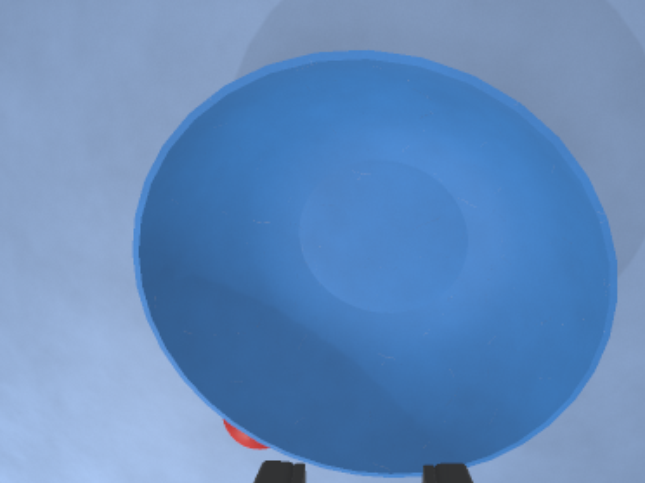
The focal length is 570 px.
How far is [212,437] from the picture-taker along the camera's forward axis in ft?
1.194

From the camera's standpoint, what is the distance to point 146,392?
1.176 feet

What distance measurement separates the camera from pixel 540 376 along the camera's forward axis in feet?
0.756

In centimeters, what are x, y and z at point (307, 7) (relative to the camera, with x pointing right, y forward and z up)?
(-0.7, 22.9, 10.0)

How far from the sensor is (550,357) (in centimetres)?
22.7

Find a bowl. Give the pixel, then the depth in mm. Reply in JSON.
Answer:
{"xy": [375, 264], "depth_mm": 272}

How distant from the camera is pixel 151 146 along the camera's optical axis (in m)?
0.275

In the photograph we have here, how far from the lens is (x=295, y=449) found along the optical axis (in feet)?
0.858

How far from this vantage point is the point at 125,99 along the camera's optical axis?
0.874 ft

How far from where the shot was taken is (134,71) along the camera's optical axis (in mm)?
259
